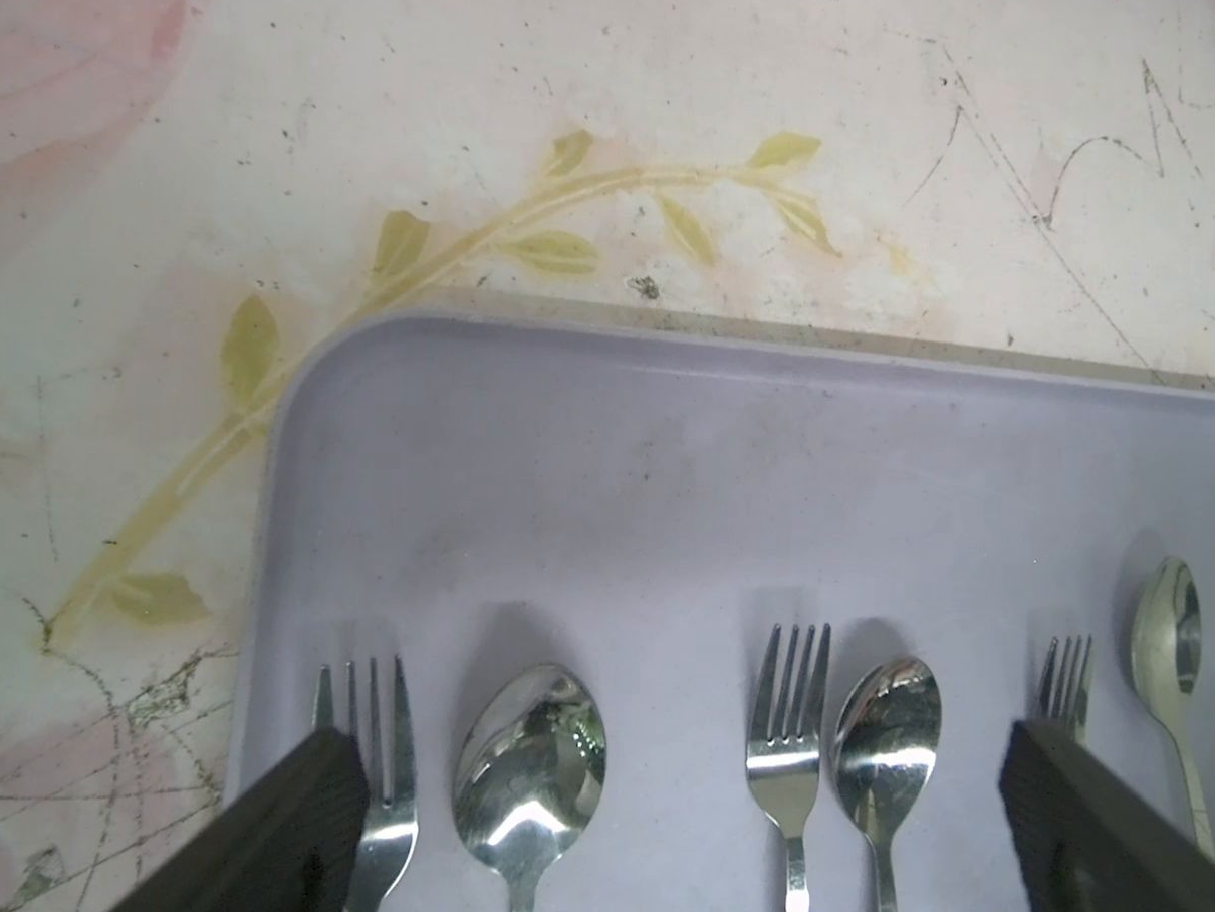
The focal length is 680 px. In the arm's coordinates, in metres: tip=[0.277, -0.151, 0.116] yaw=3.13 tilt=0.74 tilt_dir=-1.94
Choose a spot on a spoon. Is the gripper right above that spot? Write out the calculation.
Spoon: at (531, 770)
Going straight down, the gripper lands at: (574, 655)
Error right in the picture ≈ -0.013 m
Error up in the picture ≈ -0.022 m
Picture right, in the arm's axes = (cos(yaw), sin(yaw)) = (cos(3.13), sin(3.13)) = (-1.000, 0.012)
Picture up, in the arm's axes = (-sin(yaw), cos(yaw)) = (-0.012, -1.000)
Move = error right * picture right + error up * picture up = -0.013 * (-1.000, 0.012) + (-0.022) * (-0.012, -1.000) = (0.013, 0.022) m
New position = tip + move = (0.277, -0.151) + (0.013, 0.022) = (0.290, -0.129) m
Distance to move = sqrt(0.013^2 + 0.022^2) = 0.026 m
Lined up (within 0.02 m)? 0.026 >= 0.02, so no
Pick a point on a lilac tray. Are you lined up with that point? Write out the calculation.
Lilac tray: at (591, 499)
Going straight down, the gripper lands at: (574, 655)
Error right in the picture ≈ 0.004 m
Error up in the picture ≈ 0.040 m
Picture right, in the arm's axes = (cos(yaw), sin(yaw)) = (cos(3.13), sin(3.13)) = (-1.000, 0.012)
Picture up, in the arm's axes = (-sin(yaw), cos(yaw)) = (-0.012, -1.000)
Move = error right * picture right + error up * picture up = 0.004 * (-1.000, 0.012) + 0.040 * (-0.012, -1.000) = (-0.004, -0.040) m
New position = tip + move = (0.277, -0.151) + (-0.004, -0.040) = (0.273, -0.191) m
Distance to move = sqrt((-0.004)^2 + (-0.040)^2) = 0.040 m
Lined up (within 0.02 m)? 0.040 >= 0.02, so no
